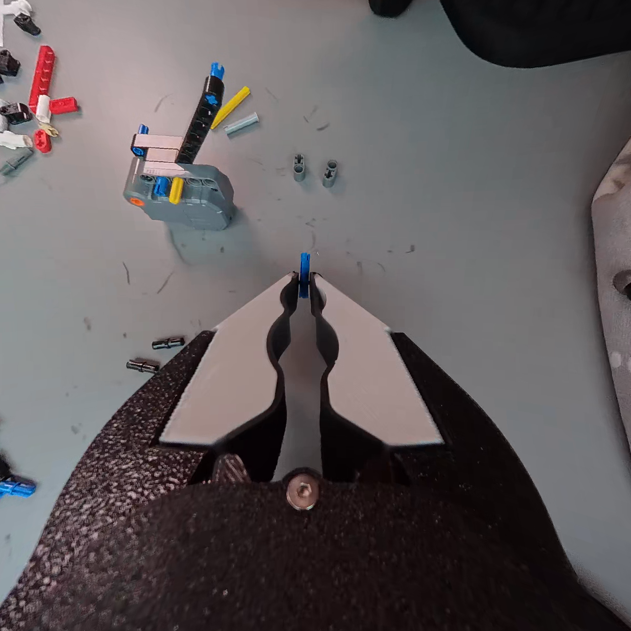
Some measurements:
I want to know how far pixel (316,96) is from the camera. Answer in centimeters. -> around 19.7 centimeters
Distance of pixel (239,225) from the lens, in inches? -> around 6.9 inches
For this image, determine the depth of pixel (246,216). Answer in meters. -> around 0.177 meters
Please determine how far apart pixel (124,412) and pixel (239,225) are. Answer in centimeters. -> around 13.3 centimeters
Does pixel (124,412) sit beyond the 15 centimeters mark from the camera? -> no
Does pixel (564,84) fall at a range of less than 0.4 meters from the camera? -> yes
